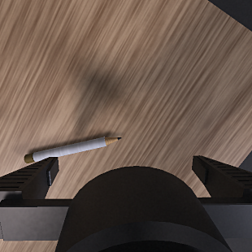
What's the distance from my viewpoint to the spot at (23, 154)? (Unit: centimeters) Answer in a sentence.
The spot at (23, 154) sits 18.9 centimeters from the camera.
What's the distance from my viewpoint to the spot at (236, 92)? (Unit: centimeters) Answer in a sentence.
The spot at (236, 92) sits 18.7 centimeters from the camera.
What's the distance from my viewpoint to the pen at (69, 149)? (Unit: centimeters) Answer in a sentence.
The pen at (69, 149) sits 18.2 centimeters from the camera.
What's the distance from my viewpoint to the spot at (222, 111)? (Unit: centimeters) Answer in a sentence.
The spot at (222, 111) sits 19.1 centimeters from the camera.
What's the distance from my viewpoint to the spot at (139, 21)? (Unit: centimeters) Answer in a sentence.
The spot at (139, 21) sits 16.4 centimeters from the camera.
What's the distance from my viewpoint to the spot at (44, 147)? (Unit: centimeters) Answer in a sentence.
The spot at (44, 147) sits 18.8 centimeters from the camera.
